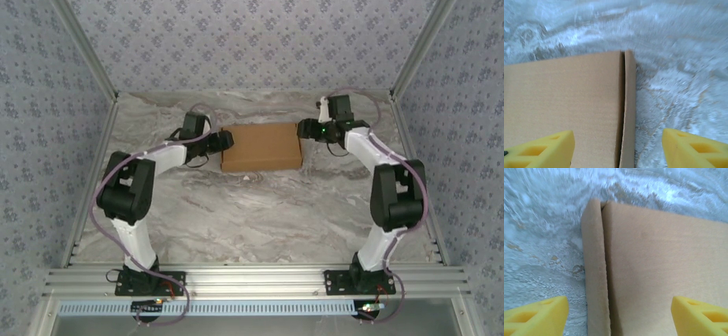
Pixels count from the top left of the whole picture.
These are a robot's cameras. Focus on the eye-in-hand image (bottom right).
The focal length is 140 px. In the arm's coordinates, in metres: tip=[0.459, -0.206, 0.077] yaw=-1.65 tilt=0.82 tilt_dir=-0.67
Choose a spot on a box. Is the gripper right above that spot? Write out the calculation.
Box: at (661, 266)
Spot straight below the gripper: (615, 302)
Offset right in the image: about 0.046 m
Offset up in the image: about 0.029 m
Image right, in the arm's axes = (cos(yaw), sin(yaw)) = (cos(-1.65), sin(-1.65)) = (-0.079, -0.997)
Image up, in the arm's axes = (-sin(yaw), cos(yaw)) = (0.997, -0.079)
Move = offset right * image right + offset up * image up = 0.046 * (-0.079, -0.997) + 0.029 * (0.997, -0.079) = (0.025, -0.048) m
Target = tip + move = (0.459, -0.206) + (0.025, -0.048) = (0.484, -0.254) m
Length of the move = sqrt(0.025^2 + (-0.048)^2) = 0.054 m
Lined up (within 0.02 m)? 0.054 >= 0.02, so no
